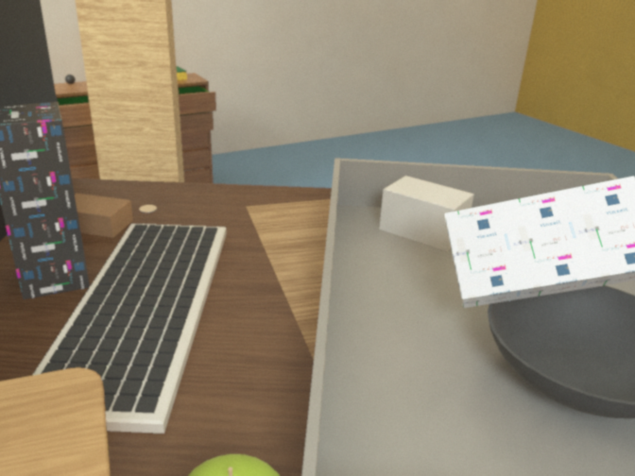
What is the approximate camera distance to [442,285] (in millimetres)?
694

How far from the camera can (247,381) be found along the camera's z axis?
1.758 feet

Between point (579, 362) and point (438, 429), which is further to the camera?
point (579, 362)

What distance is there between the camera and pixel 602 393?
53.4cm

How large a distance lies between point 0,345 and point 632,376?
611 mm

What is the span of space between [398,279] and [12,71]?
0.58 meters

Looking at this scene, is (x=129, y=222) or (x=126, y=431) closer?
(x=126, y=431)

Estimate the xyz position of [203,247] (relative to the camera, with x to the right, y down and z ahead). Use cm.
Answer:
(-14.3, 1.2, 72.3)

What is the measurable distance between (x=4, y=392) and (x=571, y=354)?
50.1 cm

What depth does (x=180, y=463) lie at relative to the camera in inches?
17.70

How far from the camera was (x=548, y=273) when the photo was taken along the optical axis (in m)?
0.53

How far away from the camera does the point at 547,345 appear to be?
59.2 centimetres

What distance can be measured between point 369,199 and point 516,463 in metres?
0.49

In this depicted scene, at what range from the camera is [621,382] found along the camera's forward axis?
0.55m

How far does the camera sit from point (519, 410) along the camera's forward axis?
51.5 centimetres

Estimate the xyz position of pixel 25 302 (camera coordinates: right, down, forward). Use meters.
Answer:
(-0.323, 0.072, 0.630)
